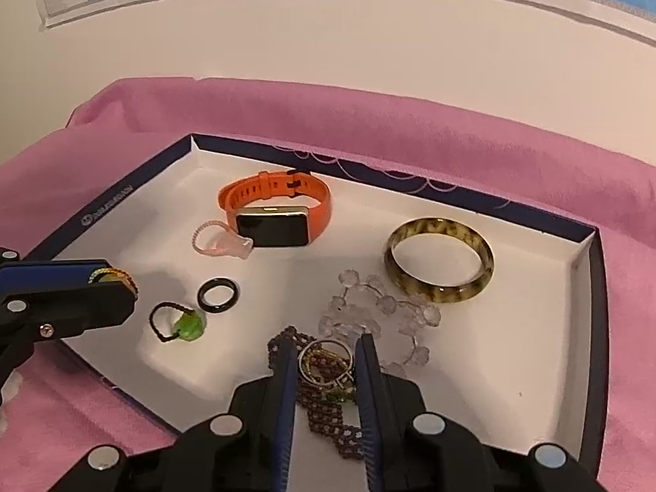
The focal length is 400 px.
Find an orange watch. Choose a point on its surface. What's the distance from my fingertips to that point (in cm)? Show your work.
Where the fingertips would meet: at (326, 362), depth ≈ 12.9 cm
Orange watch: at (286, 226), depth ≈ 22.4 cm
Forward = object depth − fingertip depth = 22.4 − 12.9 = 9.5 cm
Right of the fingertips ≈ -2.2 cm
Down from the fingertips ≈ -5.1 cm
Straight-line distance = √(forward² + right² + down²) = √(9.5² + (-2.2)² + (-5.1)²) = 11.0 cm
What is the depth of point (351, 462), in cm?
14.0
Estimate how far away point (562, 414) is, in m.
0.14
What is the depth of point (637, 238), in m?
0.24
